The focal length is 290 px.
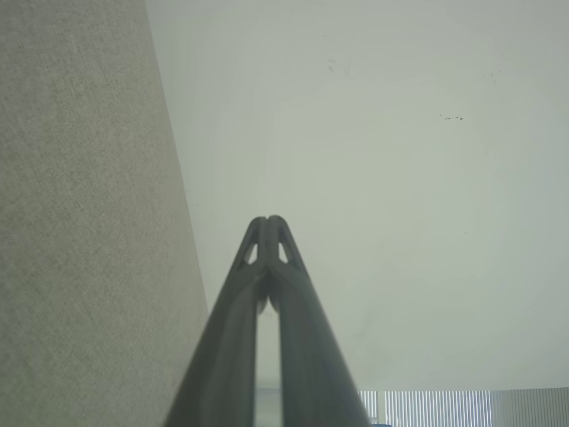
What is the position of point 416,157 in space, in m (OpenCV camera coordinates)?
(0.254, -0.109, 0.563)

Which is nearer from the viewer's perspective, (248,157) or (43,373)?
(43,373)

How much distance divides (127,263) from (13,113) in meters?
0.15

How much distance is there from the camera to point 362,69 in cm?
49.2

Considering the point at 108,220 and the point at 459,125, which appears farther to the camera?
the point at 459,125

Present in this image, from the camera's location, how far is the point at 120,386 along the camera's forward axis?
25.0 centimetres

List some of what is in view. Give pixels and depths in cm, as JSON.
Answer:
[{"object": "pale wall", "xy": [434, 177], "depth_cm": 58.1}]

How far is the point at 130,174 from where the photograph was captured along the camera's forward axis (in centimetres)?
26.4

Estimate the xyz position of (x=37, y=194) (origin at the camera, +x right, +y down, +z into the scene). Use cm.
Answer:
(-14.2, -1.1, 16.1)

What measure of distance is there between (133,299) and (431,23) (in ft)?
1.89

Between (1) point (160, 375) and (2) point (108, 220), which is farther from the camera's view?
(1) point (160, 375)

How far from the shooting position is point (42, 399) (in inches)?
6.65

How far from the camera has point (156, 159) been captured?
1.055 feet

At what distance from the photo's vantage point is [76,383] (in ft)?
0.65

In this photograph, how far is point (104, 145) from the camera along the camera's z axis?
0.732ft

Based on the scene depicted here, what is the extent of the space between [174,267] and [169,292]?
3.3 cm

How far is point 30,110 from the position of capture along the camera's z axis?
154 millimetres

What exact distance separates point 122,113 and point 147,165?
0.06 meters
